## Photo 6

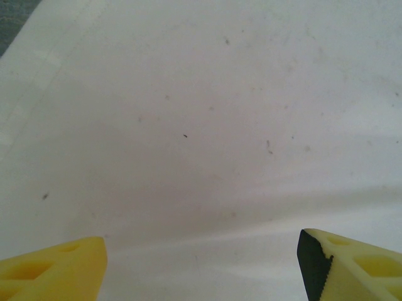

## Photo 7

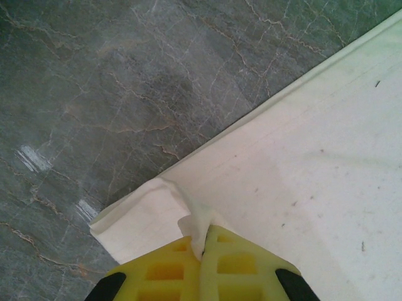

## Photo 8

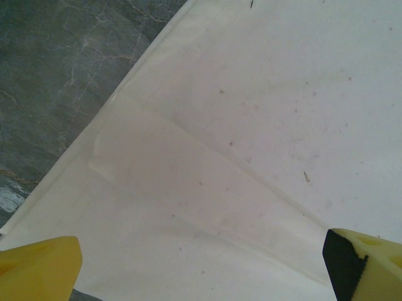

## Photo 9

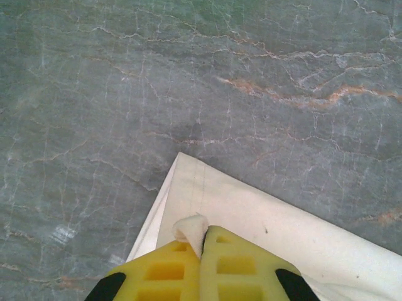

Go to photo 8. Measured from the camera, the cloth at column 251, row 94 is 16 centimetres away.
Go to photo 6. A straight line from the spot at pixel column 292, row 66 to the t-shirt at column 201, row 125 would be 6 centimetres long.
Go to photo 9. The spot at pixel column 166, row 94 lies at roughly 19 centimetres from the camera.
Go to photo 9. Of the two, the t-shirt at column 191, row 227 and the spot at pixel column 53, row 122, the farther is the spot at pixel column 53, row 122.
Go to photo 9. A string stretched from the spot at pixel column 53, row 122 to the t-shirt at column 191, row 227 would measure 15 centimetres.
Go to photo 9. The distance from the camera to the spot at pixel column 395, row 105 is 20 centimetres.
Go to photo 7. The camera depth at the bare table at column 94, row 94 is 14 centimetres.
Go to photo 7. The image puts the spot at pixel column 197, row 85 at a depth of 15 centimetres.
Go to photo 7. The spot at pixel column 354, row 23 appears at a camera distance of 15 centimetres.
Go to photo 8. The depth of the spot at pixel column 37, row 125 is 13 centimetres.
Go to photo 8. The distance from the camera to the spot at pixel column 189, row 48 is 15 centimetres.
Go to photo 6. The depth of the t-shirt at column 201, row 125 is 13 centimetres.
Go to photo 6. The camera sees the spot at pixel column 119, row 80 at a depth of 12 centimetres.
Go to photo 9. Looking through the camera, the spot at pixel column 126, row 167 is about 19 centimetres away.
